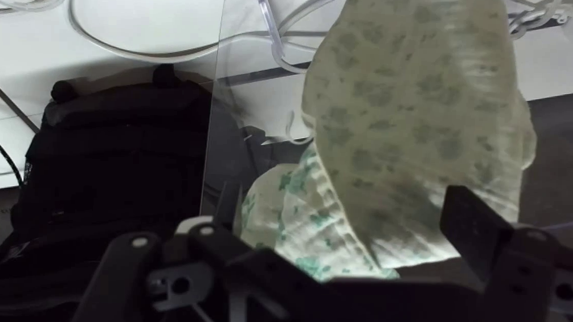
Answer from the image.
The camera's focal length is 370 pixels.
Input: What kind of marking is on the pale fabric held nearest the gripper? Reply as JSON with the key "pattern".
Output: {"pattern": "floral"}
Input: From where this photo was taken, how far away is pixel (199, 36)?
Output: 20.9 inches
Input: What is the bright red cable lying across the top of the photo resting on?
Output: The cable is white, not red; it's on a white surface.
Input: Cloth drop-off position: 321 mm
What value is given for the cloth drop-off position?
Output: 321 mm
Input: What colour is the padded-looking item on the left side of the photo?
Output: It is black.
